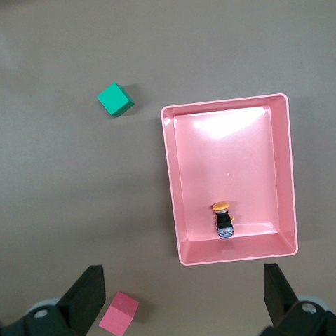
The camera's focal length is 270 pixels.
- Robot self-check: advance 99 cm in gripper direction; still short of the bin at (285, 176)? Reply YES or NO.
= NO
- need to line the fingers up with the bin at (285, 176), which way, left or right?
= right
